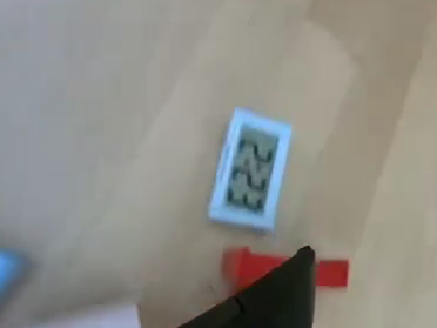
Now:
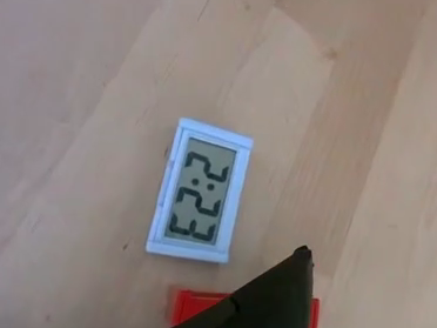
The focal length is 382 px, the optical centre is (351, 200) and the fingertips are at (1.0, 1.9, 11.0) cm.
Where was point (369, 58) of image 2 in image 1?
[385, 61]
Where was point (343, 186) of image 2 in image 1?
[364, 171]
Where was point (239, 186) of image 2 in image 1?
[280, 167]
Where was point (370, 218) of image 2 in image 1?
[387, 199]
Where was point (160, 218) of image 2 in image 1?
[219, 191]
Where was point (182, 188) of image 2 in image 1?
[236, 167]
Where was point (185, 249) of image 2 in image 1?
[239, 218]
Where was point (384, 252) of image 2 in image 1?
[399, 229]
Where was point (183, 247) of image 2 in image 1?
[238, 216]
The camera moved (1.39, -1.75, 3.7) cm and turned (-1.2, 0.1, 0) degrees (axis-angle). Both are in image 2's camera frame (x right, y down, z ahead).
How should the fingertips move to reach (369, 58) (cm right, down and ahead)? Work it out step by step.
In image 1: (385, 61)
Lens distortion: small
Corrected for the turn = (385, 61) rotated by (1.2, -0.1, 0) degrees = (385, 52)
Disparity in x = 385 - 369 = 16 px
Pixels from centre = 385 - 351 = 34 px
Depth = (focal length × move right - pixels from centre × move ahead) / disparity = (382 × 1.39 - 34 × 3.7) / 16 = (530.98 - 125.8) / 16 = 405.18 / 16 = 25.3 cm
Right of the camera = (x - centre x) × depth / focal length = (369 - 351) × 25.3 / 382 = 1.2 cm
Down from the camera = (y - centre y) × depth / focal length = (58 - 200) × 25.3 / 382 = -9.4 cm
From the fingertips = (right, down, depth) - fingertips = (1.2, -9.4, 25.3) - (1.0, 1.9, 11.0) = (0.2, -11.3, 14.3) cm
Between the fingers? no
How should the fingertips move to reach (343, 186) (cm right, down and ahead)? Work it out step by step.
In image 1: (364, 171)
Lens distortion: small
Corrected for the turn = (364, 171) rotated by (1.2, -0.1, 0) degrees = (363, 163)
Disparity in y = 163 - 186 = -23 px
Pixels from centre = 163 - 200 = -37 px
Depth = (focal length × move down - pixels from centre × move ahead) / disparity = (382 × (-1.75) - (-37) × 3.7) / (-23) = (-668.5 - (-136.9)) / (-23) = -531.6 / (-23) = 23.1 cm
Right of the camera = (x - centre x) × depth / focal length = (343 - 351) × 23.1 / 382 = -0.5 cm
Down from the camera = (y - centre y) × depth / focal length = (186 - 200) × 23.1 / 382 = -0.8 cm
From the fingertips = (right, down, depth) - fingertips = (-0.5, -0.8, 23.1) - (1.0, 1.9, 11.0) = (-1.5, -2.7, 12.1) cm
Between the fingers? no
